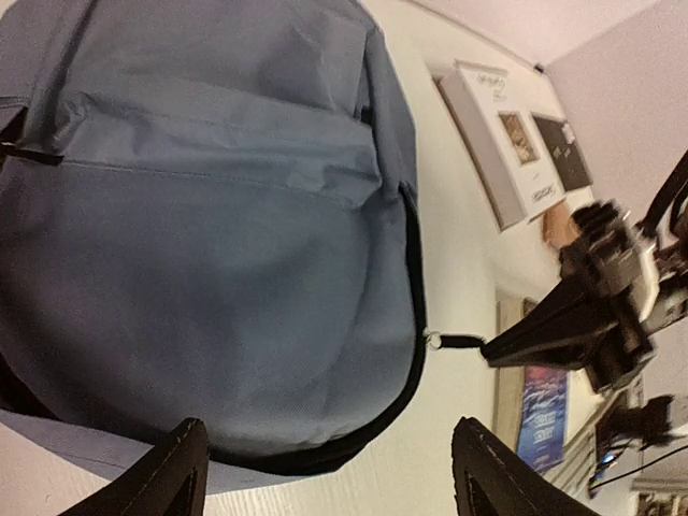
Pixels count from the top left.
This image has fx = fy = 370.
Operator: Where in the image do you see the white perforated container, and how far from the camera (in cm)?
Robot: I can't answer that: there isn't a white perforated container in the photo.
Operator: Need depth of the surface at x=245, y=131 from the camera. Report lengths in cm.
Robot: Roughly 20.9 cm.
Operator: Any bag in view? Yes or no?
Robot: yes
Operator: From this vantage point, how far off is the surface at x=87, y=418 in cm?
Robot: 14.2 cm, roughly.
